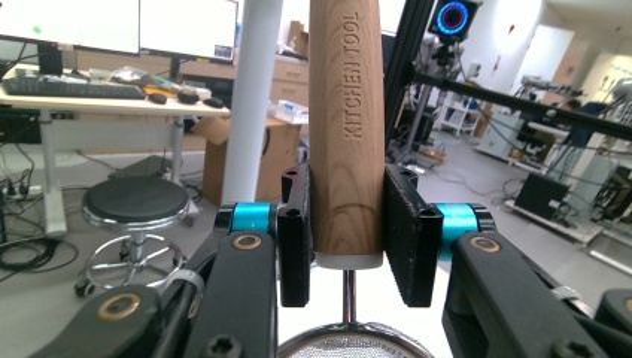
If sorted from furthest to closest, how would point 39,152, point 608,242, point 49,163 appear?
1. point 608,242
2. point 39,152
3. point 49,163

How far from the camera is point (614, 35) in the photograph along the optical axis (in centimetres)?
430.3

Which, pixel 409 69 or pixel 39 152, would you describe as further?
pixel 39 152

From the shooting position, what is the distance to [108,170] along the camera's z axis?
6.863 ft

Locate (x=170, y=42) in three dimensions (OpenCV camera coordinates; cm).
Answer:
(-71.5, -67.1, 158.0)

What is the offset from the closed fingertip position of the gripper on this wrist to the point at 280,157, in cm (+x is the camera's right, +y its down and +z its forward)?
(-23.5, -14.7, 196.3)

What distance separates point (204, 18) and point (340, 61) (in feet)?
5.97

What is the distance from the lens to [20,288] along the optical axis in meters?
1.16

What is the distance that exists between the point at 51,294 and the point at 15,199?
29.02 inches

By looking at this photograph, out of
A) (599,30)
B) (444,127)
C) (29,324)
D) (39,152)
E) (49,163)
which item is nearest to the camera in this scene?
(29,324)

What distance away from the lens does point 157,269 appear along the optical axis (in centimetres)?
130.6

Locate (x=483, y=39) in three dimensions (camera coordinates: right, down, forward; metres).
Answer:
(2.626, -2.188, 5.037)

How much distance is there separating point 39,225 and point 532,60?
598.4 cm

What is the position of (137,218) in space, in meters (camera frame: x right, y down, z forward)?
(-0.545, 0.120, 0.984)

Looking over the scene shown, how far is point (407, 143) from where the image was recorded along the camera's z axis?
3.72 metres

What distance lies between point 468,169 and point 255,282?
4.44m

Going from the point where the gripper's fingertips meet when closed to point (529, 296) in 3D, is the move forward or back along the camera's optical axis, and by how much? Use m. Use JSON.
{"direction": "back", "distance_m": 0.058}

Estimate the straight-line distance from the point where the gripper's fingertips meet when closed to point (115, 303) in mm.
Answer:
74

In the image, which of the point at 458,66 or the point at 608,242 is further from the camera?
the point at 608,242

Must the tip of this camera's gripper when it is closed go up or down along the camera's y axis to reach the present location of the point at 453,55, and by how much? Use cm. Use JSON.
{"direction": "up", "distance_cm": 44.7}

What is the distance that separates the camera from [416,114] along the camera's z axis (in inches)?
139.07

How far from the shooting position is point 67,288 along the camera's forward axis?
1204 millimetres

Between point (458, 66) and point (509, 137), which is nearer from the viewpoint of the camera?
point (458, 66)

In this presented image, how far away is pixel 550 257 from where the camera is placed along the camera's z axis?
7.630 ft

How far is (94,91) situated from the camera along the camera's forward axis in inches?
50.55

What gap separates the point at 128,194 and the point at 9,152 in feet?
5.16

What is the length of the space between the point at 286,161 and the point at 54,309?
1.37m
